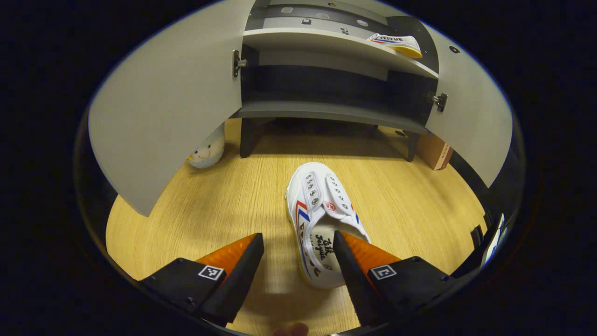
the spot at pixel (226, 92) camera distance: 172 mm
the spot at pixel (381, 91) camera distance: 427 mm
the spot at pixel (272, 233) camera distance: 207 mm
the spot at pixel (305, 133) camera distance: 457 mm
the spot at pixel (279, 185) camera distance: 286 mm
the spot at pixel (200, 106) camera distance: 125 mm
